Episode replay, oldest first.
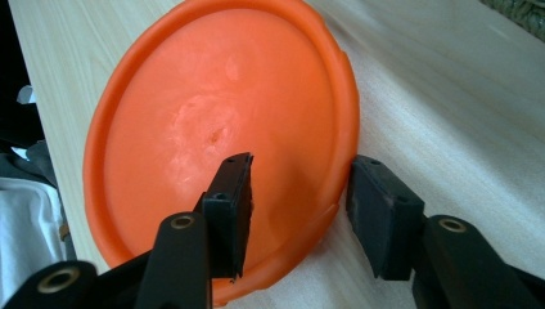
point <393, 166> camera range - 0.110 metres
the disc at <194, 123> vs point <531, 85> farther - the disc at <194, 123>
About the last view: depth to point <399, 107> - 0.113 metres
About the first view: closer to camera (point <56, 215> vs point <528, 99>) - point <528, 99>
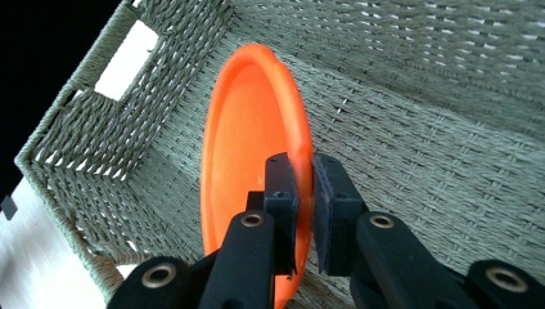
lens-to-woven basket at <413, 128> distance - 0.223 metres
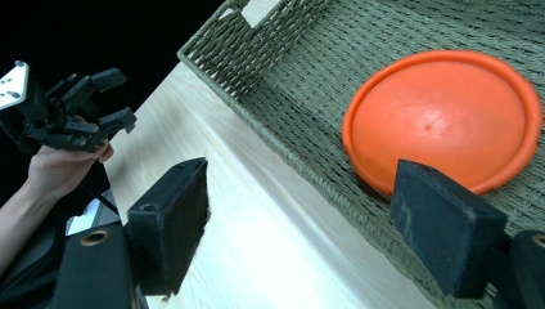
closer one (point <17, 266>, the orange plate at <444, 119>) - the orange plate at <444, 119>
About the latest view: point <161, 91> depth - 0.549 metres
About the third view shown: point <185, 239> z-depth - 0.079 metres
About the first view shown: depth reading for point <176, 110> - 0.143 metres
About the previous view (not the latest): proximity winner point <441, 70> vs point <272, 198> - point <272, 198>
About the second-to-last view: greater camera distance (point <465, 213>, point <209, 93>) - point <209, 93>
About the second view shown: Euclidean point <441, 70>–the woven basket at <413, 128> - 0.053 metres
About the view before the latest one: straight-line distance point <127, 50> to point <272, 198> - 0.455 metres
